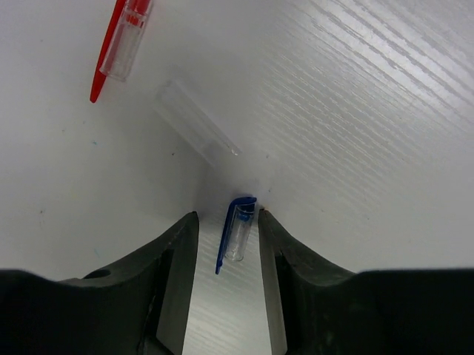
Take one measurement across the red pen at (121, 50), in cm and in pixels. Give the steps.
Real size ≈ 1.4 cm
Endpoints: (102, 44), (135, 55)
Size in pixels = √((135 - 102)² + (55 - 44)²) = 35 px
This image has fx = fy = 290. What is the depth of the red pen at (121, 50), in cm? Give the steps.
Distance from the camera = focal length × real size / size in pixels = 290 × 1.4 / 35 = 11.6 cm
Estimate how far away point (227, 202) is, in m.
0.148
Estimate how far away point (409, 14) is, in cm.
11.3
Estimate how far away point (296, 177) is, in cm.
14.1
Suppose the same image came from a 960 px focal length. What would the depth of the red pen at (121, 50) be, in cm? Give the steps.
Distance from the camera = focal length × real size / size in pixels = 960 × 1.4 / 35 = 38.4 cm
